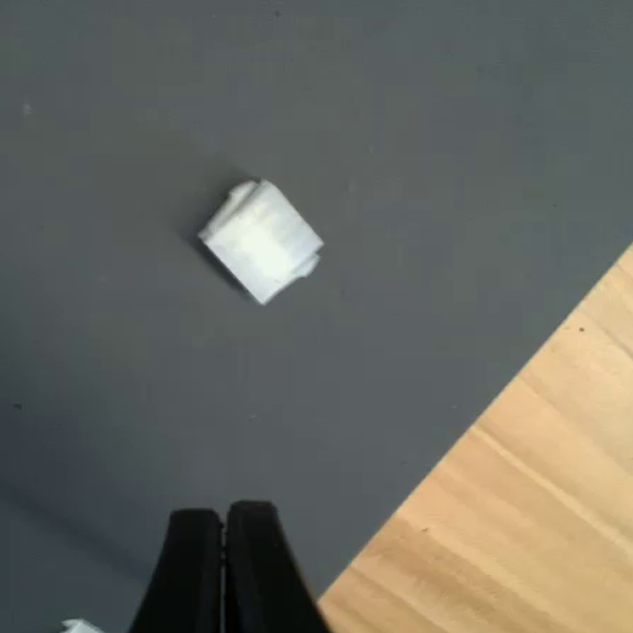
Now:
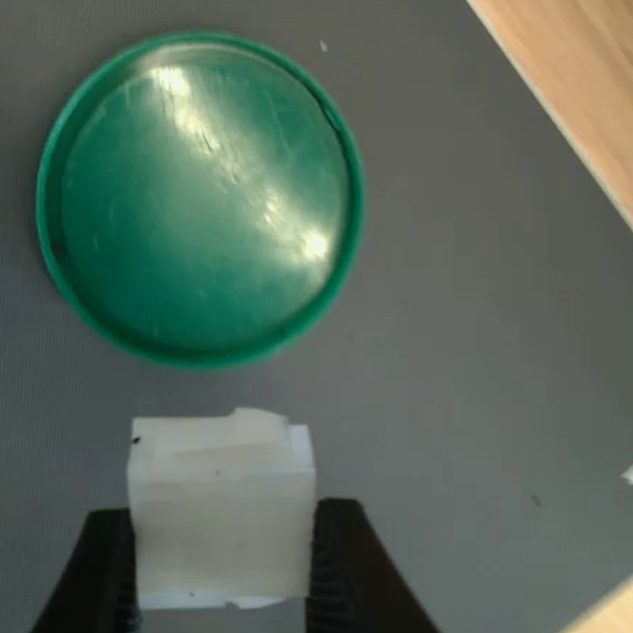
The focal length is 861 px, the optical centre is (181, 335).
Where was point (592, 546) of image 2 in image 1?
out of view
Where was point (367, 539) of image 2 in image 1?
on the gripper
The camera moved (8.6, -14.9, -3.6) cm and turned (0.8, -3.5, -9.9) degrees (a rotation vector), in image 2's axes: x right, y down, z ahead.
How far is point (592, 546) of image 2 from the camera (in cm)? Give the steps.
Match in image 1: out of view, so can't triangulate
Depth ≈ 27.2 cm
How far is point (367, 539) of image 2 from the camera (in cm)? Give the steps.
Match in image 1: it moves with the camera, so can't triangulate
Depth ≈ 10.7 cm
